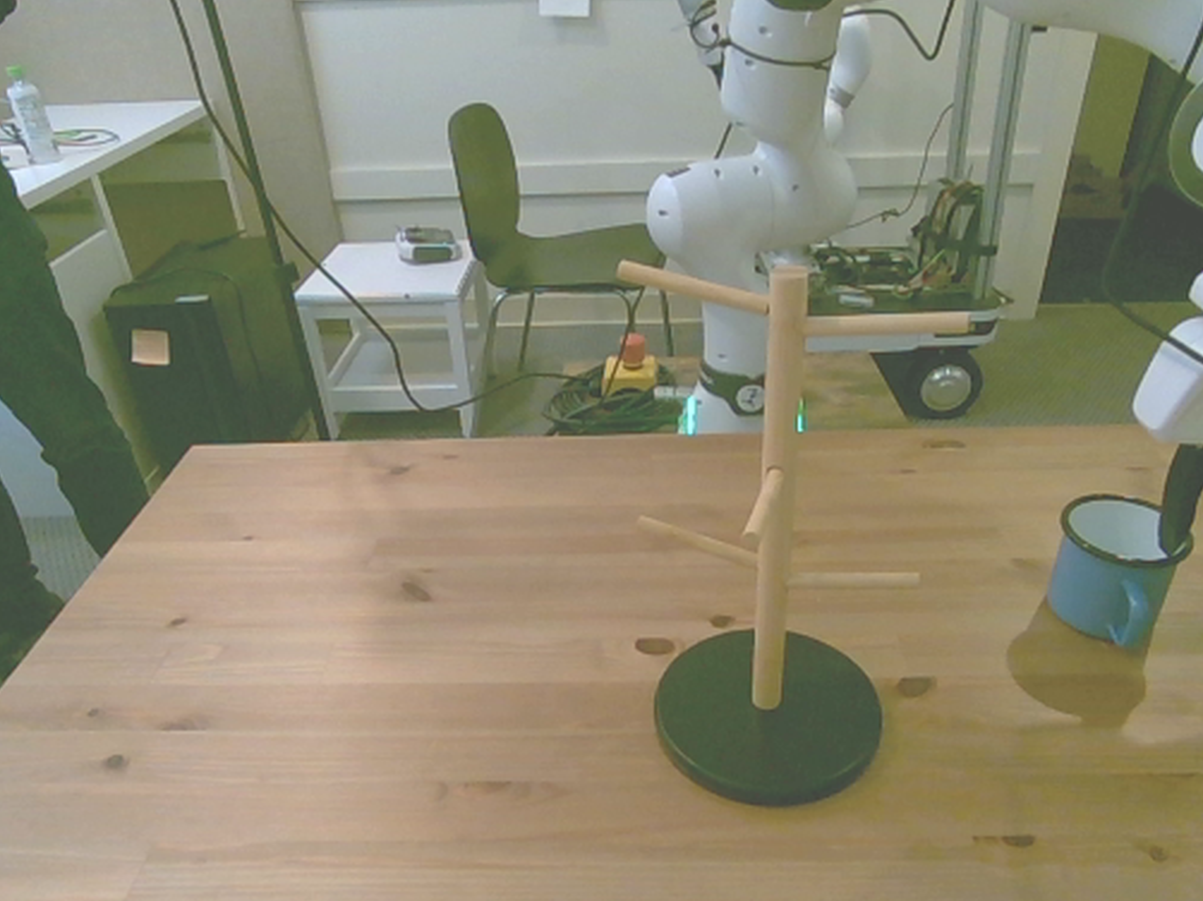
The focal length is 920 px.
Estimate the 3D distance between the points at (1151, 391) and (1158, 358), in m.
0.022
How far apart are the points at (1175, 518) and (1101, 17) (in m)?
0.369
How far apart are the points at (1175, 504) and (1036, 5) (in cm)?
37.0
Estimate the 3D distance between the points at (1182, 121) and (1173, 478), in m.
0.234
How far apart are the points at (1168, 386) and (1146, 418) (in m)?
0.025
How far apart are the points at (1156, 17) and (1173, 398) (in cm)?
30.1
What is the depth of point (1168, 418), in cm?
59.1
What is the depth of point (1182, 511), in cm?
64.6
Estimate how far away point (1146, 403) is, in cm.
60.7
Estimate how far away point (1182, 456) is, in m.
0.634
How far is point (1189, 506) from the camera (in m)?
0.644
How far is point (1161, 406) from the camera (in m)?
0.593
